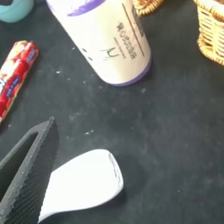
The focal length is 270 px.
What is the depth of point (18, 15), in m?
0.38
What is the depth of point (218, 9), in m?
0.21
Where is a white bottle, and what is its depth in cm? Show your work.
Location: (83, 186)
Edges: (67, 161), (83, 209)
Size in the image = √((83 - 67)² + (209 - 161)²) = 51 px
Real size ≈ 4.7 cm
Distance = focal length × real size / size in the image = 270 × 4.7 / 51 = 24.9 cm
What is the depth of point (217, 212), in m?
0.22
